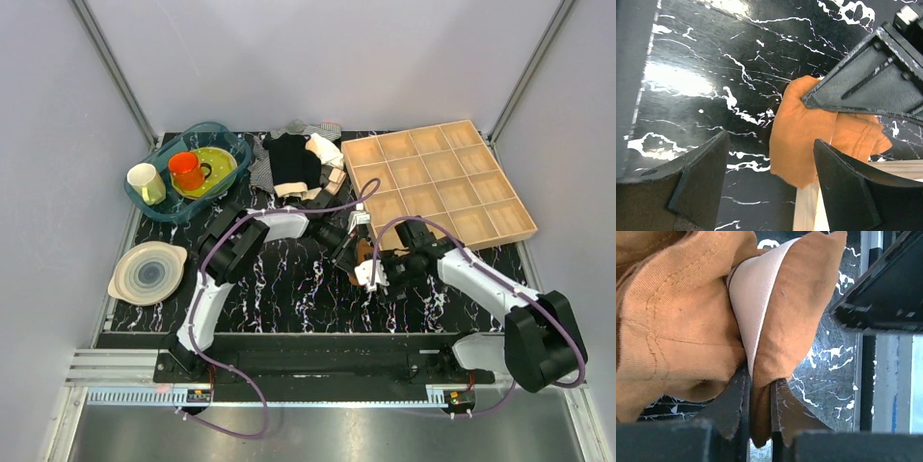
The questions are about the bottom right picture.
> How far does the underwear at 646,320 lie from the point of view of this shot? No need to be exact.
4 inches
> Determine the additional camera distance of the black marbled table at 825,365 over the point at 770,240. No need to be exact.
2 inches
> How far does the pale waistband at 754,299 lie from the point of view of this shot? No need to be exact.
5 inches
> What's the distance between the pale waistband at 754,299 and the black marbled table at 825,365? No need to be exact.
5 inches
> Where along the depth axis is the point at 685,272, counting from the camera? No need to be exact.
4 inches
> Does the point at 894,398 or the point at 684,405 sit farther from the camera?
the point at 894,398
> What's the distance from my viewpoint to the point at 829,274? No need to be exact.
5 inches
